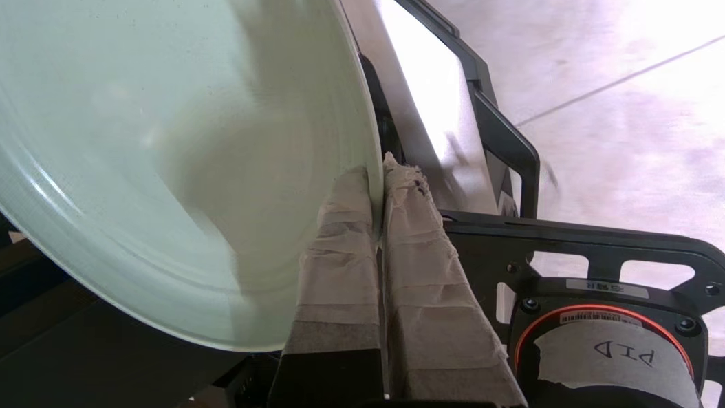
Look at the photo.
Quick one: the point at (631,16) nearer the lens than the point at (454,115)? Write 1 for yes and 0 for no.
0

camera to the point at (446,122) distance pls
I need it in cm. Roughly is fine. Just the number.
48

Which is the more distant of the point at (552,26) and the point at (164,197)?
point at (552,26)

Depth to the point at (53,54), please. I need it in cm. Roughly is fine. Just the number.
18

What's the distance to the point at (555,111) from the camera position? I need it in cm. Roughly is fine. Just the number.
65

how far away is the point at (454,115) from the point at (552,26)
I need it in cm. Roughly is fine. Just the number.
25

